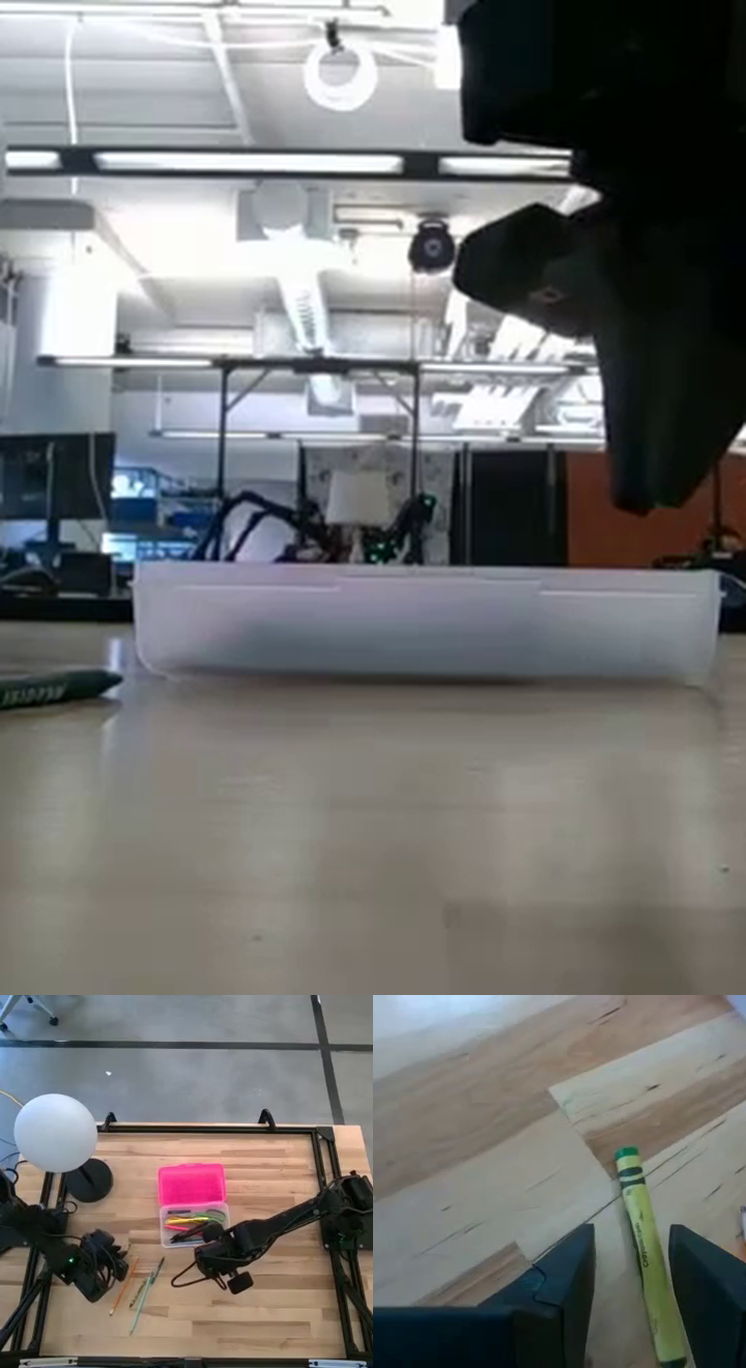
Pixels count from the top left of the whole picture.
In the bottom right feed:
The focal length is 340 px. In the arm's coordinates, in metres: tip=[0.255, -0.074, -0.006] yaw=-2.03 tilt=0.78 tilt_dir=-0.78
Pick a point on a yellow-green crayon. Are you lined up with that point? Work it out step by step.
Yellow-green crayon: pixel (643, 1255)
Going straight down, the gripper lands at: (635, 1243)
Offset right in the image ~ 0.000 m
Offset up in the image ~ -0.006 m
Image right, in the arm's axes = (cos(yaw), sin(yaw)) = (cos(-2.03), sin(-2.03)) = (-0.443, -0.896)
Image up, in the arm's axes = (-sin(yaw), cos(yaw)) = (0.896, -0.443)
Move = offset right * image right + offset up * image up = 0.000 * (-0.443, -0.896) + (-0.006) * (0.896, -0.443) = (-0.005, 0.003) m
Goal = tip + move = (0.255, -0.074) + (-0.005, 0.003) = (0.250, -0.071) m
Distance to move = sqrt((-0.005)**2 + 0.003**2) = 0.006 m
Lined up (within 0.02 m)? 0.006 < 0.02, so yes
